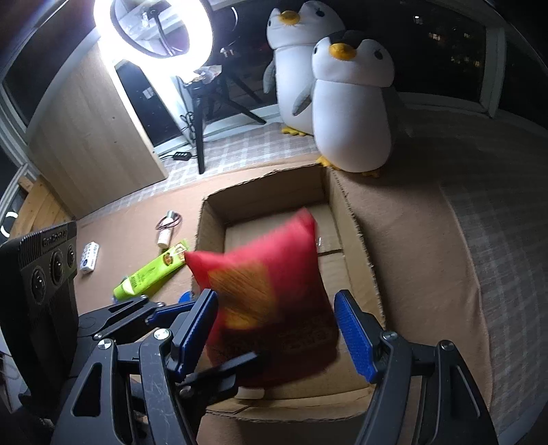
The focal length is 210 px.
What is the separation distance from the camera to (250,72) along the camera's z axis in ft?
1.234

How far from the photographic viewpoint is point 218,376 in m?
0.090

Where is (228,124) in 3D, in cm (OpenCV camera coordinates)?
(-11.9, -29.2, 47.7)

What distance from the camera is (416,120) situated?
340 millimetres

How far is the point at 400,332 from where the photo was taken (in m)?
0.184

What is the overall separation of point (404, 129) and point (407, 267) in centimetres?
18.0

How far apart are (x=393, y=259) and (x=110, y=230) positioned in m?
0.611

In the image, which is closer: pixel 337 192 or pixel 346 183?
pixel 337 192

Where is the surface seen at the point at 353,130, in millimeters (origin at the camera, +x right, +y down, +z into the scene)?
(98, -133, 225)

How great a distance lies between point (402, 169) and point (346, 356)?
11.21 inches

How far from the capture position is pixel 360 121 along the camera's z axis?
0.697ft

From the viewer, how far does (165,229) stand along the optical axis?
33.6 centimetres

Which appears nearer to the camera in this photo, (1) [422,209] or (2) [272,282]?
(2) [272,282]

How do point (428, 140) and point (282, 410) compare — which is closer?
point (282, 410)

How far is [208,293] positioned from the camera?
0.109 metres

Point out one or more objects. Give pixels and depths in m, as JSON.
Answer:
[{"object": "blurred red snack bag", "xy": [271, 300], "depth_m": 0.109}]

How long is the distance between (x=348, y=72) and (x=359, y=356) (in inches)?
10.09

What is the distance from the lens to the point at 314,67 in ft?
0.650
